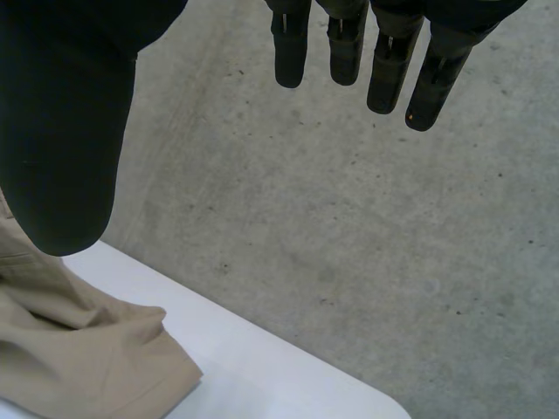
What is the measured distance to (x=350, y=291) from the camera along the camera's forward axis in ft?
2.146

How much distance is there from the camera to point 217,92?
25.46 inches

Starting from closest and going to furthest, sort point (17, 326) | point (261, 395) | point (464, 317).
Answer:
point (17, 326) → point (261, 395) → point (464, 317)

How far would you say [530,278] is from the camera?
612 mm

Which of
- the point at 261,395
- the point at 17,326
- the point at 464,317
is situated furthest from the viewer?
the point at 464,317

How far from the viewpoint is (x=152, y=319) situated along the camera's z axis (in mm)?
443

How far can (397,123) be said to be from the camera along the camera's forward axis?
0.612m

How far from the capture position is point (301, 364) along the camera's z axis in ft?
2.054

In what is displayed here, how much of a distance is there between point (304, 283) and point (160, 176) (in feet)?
1.148

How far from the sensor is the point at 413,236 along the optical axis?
629 mm

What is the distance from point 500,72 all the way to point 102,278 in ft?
2.527

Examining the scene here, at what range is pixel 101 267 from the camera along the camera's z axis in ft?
2.029

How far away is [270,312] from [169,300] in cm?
19.3

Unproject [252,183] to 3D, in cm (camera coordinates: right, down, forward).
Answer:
(-4.5, -4.4, 65.6)

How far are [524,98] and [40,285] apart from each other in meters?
0.762

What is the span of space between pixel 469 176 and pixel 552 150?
5.51 inches

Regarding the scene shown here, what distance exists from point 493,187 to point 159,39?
2.195ft

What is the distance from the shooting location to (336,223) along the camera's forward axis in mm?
644

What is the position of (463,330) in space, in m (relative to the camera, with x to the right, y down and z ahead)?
(0.349, 0.231, 0.636)

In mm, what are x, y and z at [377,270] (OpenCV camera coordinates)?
(190, 119, 644)

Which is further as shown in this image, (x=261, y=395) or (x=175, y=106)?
(x=175, y=106)

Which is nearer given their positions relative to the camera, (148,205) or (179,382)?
(179,382)

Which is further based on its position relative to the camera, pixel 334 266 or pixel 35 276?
pixel 334 266
